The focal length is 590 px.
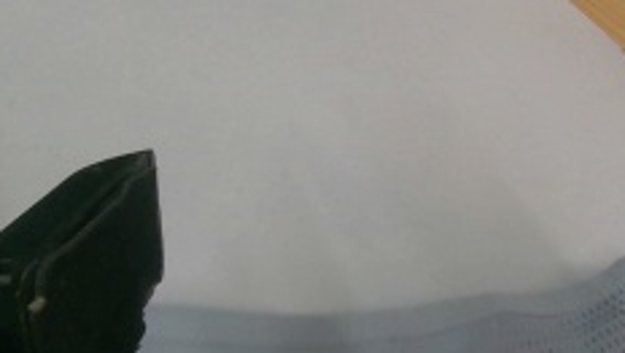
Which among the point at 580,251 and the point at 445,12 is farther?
the point at 445,12

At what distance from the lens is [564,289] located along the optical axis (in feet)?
0.765

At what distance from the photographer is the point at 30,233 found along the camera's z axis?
0.071 m

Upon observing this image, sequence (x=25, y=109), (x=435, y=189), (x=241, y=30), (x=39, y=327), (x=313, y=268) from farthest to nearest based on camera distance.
(x=241, y=30), (x=25, y=109), (x=435, y=189), (x=313, y=268), (x=39, y=327)

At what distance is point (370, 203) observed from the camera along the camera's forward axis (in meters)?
0.262

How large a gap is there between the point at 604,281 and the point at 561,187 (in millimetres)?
51

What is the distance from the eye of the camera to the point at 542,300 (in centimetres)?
23.1

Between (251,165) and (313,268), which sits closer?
(313,268)

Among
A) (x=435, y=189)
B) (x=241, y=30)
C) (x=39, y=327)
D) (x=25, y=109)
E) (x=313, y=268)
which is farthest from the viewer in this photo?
(x=241, y=30)

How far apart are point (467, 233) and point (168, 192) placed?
133mm

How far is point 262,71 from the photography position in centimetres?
31.6

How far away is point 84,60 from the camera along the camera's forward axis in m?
0.319

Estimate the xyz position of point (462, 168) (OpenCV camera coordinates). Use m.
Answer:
(0.071, -0.004, 0.274)

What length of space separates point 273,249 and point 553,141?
14.9 cm

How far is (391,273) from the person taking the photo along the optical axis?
23.9cm

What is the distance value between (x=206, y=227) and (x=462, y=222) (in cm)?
11.1

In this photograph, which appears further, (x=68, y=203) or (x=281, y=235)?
(x=281, y=235)

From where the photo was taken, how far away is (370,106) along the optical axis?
0.982 feet

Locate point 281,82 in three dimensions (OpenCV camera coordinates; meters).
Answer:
(-0.016, -0.050, 0.311)

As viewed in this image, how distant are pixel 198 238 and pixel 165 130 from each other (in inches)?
2.59

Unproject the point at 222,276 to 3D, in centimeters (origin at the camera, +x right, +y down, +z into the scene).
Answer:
(-3.6, 4.0, 23.9)

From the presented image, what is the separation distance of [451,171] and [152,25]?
0.190 metres

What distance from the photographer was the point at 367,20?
1.129ft
